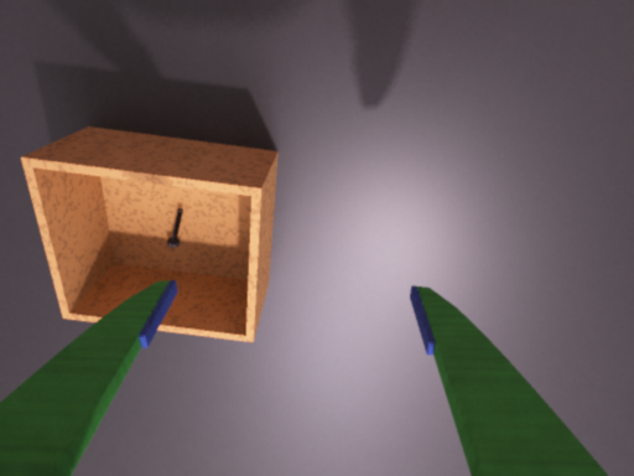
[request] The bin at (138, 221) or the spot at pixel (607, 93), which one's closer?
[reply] the spot at pixel (607, 93)
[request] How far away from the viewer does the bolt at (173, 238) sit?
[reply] roughly 0.235 m
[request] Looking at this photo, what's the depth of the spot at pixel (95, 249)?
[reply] roughly 0.228 m
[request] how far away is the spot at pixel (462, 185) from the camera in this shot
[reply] roughly 0.218 m
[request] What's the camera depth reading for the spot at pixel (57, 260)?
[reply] roughly 0.195 m
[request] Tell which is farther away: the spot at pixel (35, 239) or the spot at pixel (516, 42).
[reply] the spot at pixel (35, 239)
